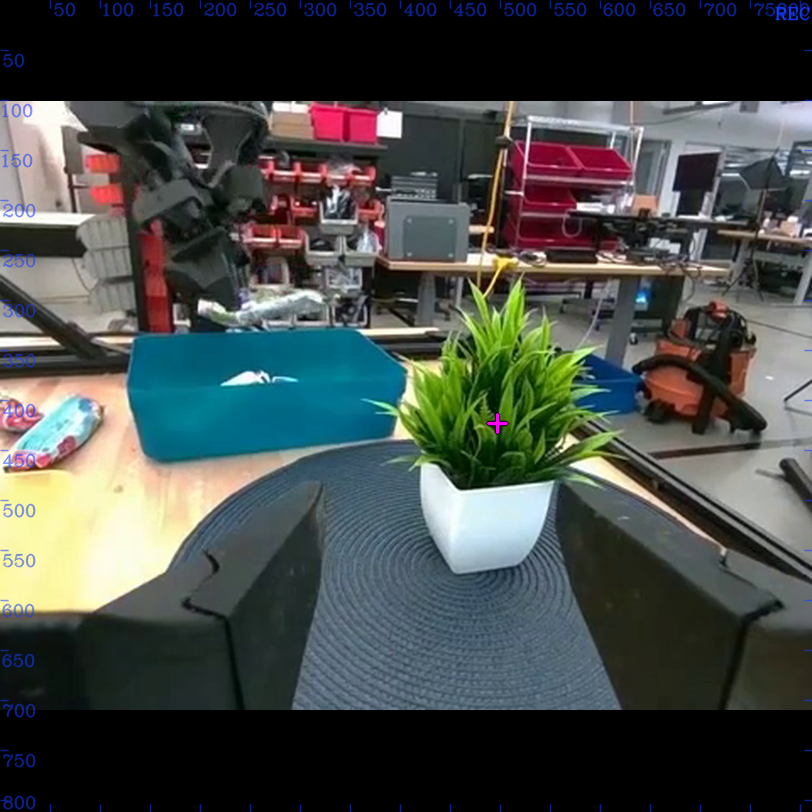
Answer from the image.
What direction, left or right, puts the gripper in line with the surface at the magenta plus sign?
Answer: right
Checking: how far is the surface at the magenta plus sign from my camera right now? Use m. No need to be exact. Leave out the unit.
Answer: 0.31
